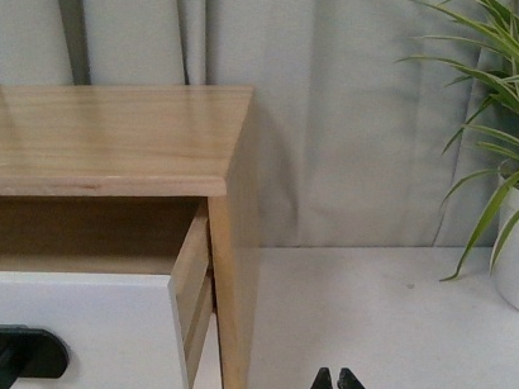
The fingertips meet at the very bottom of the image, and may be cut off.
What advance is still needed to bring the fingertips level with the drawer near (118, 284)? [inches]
About 4.1 inches.
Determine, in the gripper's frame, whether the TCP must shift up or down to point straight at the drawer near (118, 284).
Down.
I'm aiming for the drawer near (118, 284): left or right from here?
Left.
